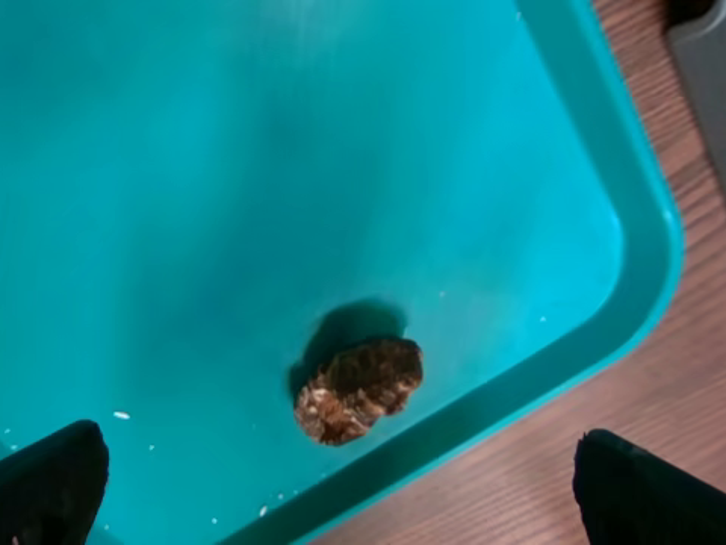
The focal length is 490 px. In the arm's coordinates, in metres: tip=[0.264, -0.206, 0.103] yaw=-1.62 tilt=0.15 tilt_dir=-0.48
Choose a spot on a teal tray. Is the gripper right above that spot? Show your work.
Teal tray: at (168, 174)
Going straight down, the gripper lands at: (325, 271)
Gap right in the picture ≈ -0.058 m
Gap up in the picture ≈ 0.039 m
Picture right, in the arm's axes = (cos(yaw), sin(yaw)) = (cos(-1.62), sin(-1.62)) = (-0.049, -0.999)
Picture up, in the arm's axes = (-sin(yaw), cos(yaw)) = (0.999, -0.049)
Move = gap right × picture right + gap up × picture up = -0.058 × (-0.049, -0.999) + 0.039 × (0.999, -0.049) = (0.042, 0.056) m
New position = tip + move = (0.264, -0.206) + (0.042, 0.056) = (0.306, -0.150) m
Length of the move = √(0.042² + 0.056²) = 0.070 m
Lined up (within 0.02 m)? 0.070 ≥ 0.02, so no
